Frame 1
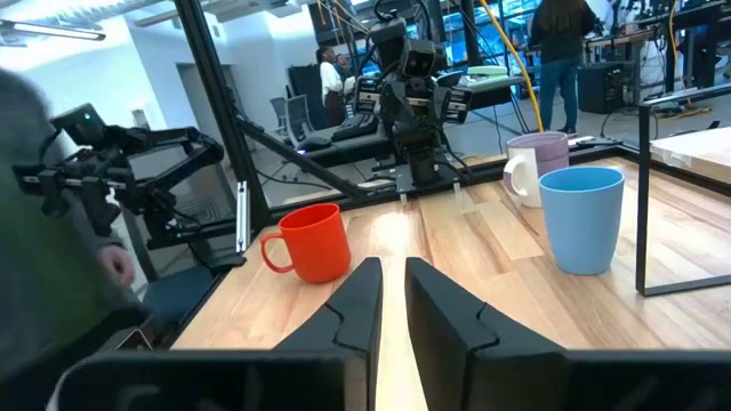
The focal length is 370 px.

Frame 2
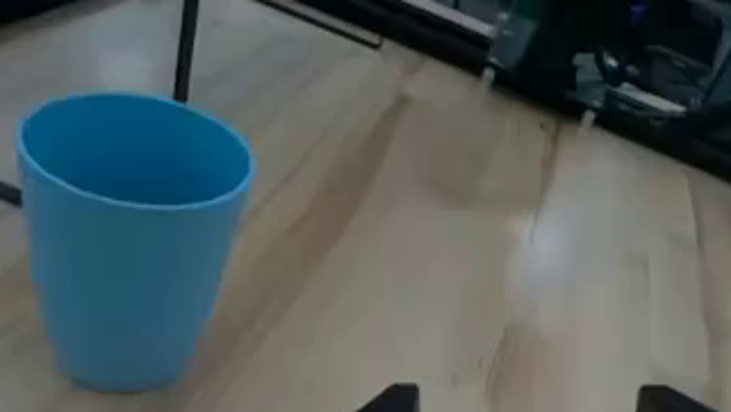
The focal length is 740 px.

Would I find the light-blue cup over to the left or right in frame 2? left
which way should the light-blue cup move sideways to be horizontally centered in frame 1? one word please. left
